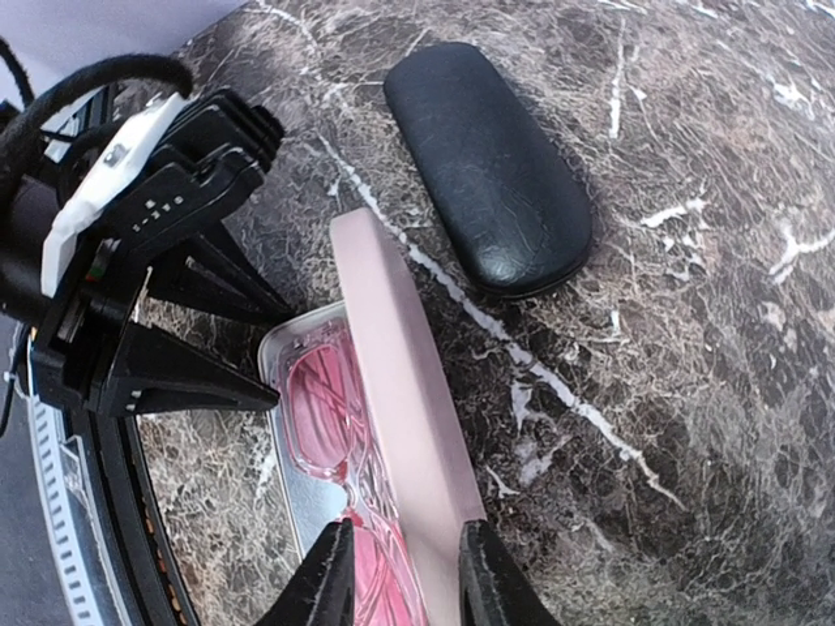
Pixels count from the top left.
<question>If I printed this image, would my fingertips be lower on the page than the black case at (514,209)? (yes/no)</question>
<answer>Yes</answer>
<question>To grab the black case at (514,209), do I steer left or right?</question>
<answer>Right</answer>
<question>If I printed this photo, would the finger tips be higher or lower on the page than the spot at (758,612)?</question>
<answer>Higher</answer>
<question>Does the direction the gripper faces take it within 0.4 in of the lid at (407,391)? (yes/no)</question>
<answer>No</answer>
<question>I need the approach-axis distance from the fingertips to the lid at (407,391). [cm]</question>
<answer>3.0 cm</answer>
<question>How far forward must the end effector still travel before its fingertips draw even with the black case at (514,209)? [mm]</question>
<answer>112 mm</answer>
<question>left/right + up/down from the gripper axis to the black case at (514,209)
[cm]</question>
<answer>Right by 4.3 cm, up by 5.1 cm</answer>
